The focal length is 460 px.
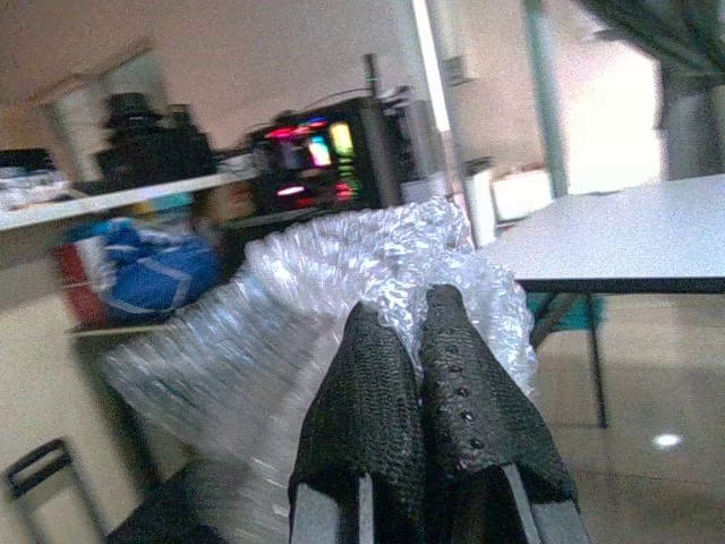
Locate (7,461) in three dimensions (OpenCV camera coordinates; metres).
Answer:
(-0.787, 0.423, 0.997)

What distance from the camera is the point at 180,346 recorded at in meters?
0.128

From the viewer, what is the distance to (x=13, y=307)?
105.3 cm

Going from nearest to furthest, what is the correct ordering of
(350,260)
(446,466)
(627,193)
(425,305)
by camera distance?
1. (446,466)
2. (425,305)
3. (350,260)
4. (627,193)

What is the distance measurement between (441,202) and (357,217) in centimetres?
2.6

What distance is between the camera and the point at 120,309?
3.340ft

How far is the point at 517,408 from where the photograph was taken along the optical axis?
0.062 m

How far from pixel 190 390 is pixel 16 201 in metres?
1.416

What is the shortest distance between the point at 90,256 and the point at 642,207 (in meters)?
1.199

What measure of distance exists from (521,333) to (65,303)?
131.2 centimetres

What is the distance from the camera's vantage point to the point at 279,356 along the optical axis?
11.3 cm

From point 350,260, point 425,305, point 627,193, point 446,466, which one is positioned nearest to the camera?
point 446,466

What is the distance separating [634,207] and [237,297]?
95.4cm

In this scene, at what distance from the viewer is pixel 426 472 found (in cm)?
5.9

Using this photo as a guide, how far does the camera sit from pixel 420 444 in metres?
0.059

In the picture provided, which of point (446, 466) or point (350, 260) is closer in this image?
point (446, 466)

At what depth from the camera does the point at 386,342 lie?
7.1cm

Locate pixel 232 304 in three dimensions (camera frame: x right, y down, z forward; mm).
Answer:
(-37, 10, 126)

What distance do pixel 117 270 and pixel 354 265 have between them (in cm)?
110.3

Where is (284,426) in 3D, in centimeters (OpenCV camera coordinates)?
(-2.0, 3.8, 10.9)

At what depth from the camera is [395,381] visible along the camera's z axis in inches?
2.55

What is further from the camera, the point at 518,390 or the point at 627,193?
the point at 627,193

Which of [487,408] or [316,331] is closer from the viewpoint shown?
[487,408]
